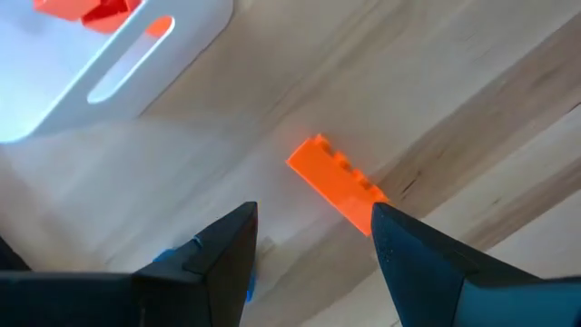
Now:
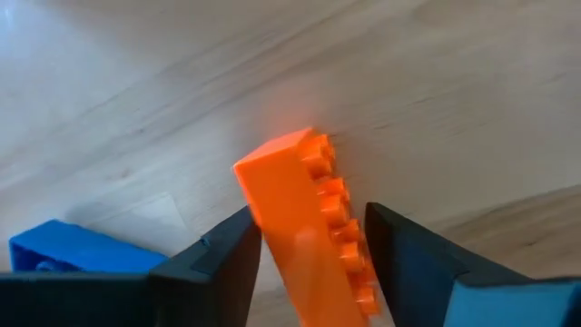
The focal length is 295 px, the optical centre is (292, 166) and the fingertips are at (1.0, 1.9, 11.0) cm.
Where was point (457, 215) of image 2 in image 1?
[398, 155]
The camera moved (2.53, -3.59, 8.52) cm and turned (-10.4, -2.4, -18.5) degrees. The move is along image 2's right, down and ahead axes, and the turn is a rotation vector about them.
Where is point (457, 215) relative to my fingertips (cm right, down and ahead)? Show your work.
Match in image 1: (398, 155)
Lens distortion: small
With the camera's turn undone = (398, 155) rotated by (10.4, 2.4, 18.5) degrees = (420, 138)
Parallax in y = 138 - 215 = -77 px
Pixels from centre = 138 - 166 = -28 px
Depth = (focal length × move down - pixels from centre × move ahead) / parallax = (295 × (-3.59) - (-28) × 8.52) / (-77) = (-1059.05 - (-238.56)) / (-77) = -820.49 / (-77) = 10.7 cm
Right of the camera = (x - centre x) × depth / focal length = (457 - 292) × 10.7 / 295 = 6.0 cm
Down from the camera = (y - centre y) × depth / focal length = (215 - 166) × 10.7 / 295 = 1.8 cm
From the fingertips = (right, down, depth) - fingertips = (6.0, 1.8, 10.7) - (1.0, 1.9, 11.0) = (5.0, -0.1, -0.3) cm
Would closing now pinch that exact spot? no
